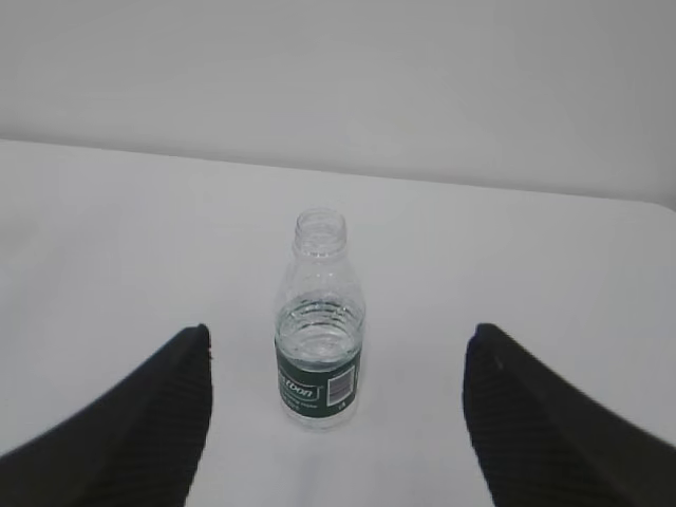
So is the spot at (307, 121) further from the camera than 140cm, would you say? Write 1 for yes and 0 for no.

0

Which is more close to camera, the spot at (655, 292) or the spot at (322, 112)? Reply in plain English.

the spot at (655, 292)

Compute the depth difference, the spot at (513, 45) minus the spot at (435, 339). (in cm) Round it. Reply in plain English.

The spot at (513, 45) is 10cm farther back.

